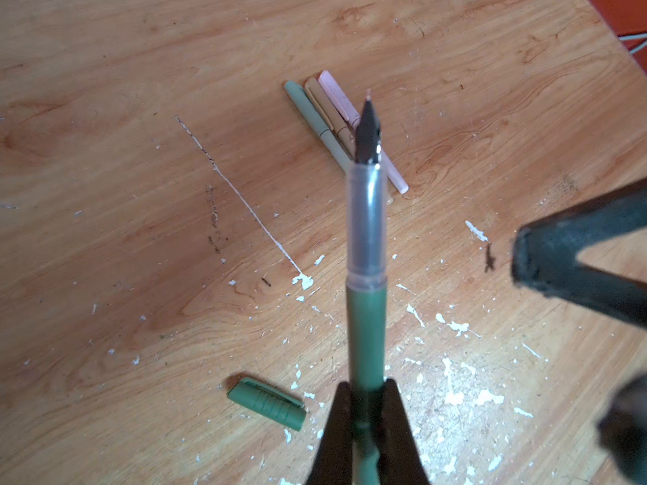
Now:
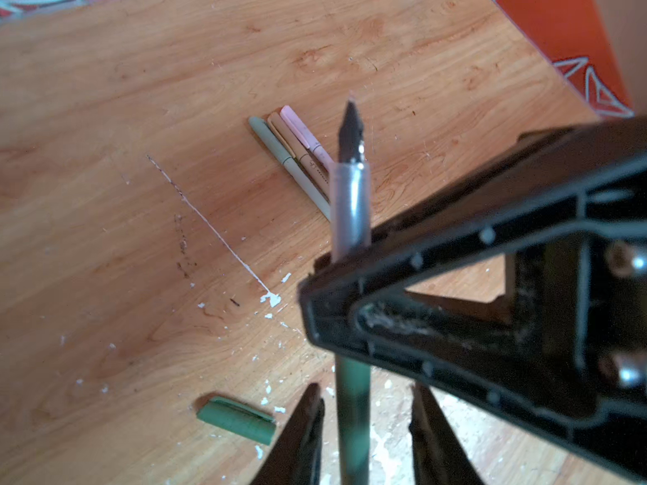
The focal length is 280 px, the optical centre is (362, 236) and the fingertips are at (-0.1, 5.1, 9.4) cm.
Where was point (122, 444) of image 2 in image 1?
[153, 416]
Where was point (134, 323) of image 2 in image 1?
[165, 296]
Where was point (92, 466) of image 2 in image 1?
[125, 435]
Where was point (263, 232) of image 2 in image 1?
[297, 210]
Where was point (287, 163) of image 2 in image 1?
[325, 135]
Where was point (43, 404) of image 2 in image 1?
[77, 371]
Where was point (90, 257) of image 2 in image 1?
[120, 224]
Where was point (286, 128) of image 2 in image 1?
[325, 96]
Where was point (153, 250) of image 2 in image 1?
[184, 221]
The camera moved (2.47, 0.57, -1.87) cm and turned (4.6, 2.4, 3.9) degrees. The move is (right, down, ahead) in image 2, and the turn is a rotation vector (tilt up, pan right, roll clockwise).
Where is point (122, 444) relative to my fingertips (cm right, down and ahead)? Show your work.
In image 1: (153, 416)
Lens distortion: small, but non-square pixels can throw off triangulation
Depth by eye ≈ 19.7 cm
Right of the camera ≈ -17.0 cm
Down from the camera ≈ 13.7 cm
From the fingertips = (right, down, depth) − fingertips = (-17.0, 13.7, 19.7) − (-0.1, 5.1, 9.4) = (-16.9, 8.6, 10.3) cm
Would closing now pinch that exact spot? no
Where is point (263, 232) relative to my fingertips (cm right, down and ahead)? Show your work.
In image 1: (297, 210)
Lens distortion: small
Without the rotation = (297, 210) rotated by (-4.6, -2.4, -3.9) degrees = (284, 237)
Disparity in x = 284 − 263 = 21 px
Pixels from centre = 284 − 362 = -78 px
Depth = (focal length × move right − pixels from centre × move ahead) ÷ disparity = (280 × 2.47 − (-78) × (-1.87)) ÷ 21 = (691.6 − 145.86) ÷ 21 = 545.74 ÷ 21 = 26.0 cm
Right of the camera = (x − centre x) × depth ÷ focal length = (263 − 362) × 26.0 ÷ 280 = -9.2 cm
Down from the camera = (y − centre y) × depth ÷ focal length = (232 − 236) × 26.0 ÷ 280 = -0.4 cm
From the fingertips = (right, down, depth) − fingertips = (-9.2, -0.4, 26.0) − (-0.1, 5.1, 9.4) = (-9.1, -5.5, 16.6) cm
Would closing now pinch that exact spot? no
